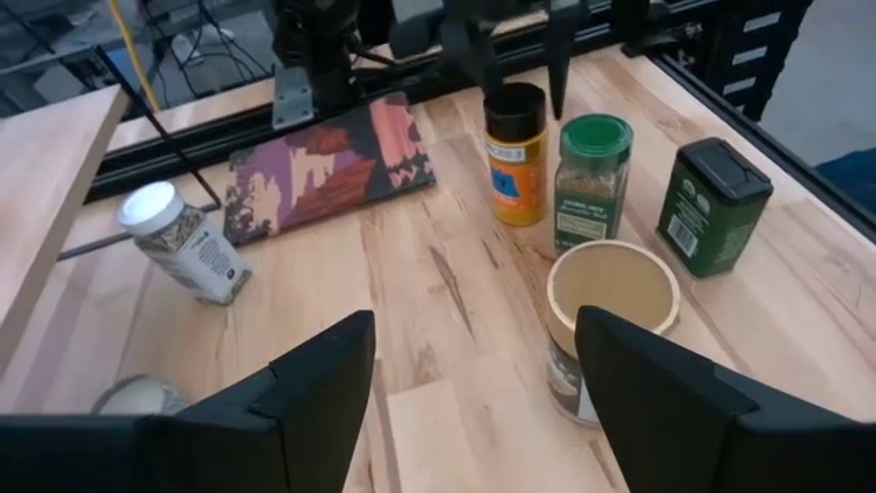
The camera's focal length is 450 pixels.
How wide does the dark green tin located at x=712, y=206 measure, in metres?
0.061 metres.
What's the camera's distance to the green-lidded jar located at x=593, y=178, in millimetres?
282 millimetres.
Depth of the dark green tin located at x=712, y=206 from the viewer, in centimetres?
27.7 centimetres.
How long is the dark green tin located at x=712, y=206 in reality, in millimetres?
86 millimetres.
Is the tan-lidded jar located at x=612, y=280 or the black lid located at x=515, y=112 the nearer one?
The tan-lidded jar.
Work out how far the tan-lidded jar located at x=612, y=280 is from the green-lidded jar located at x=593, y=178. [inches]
3.6 inches.
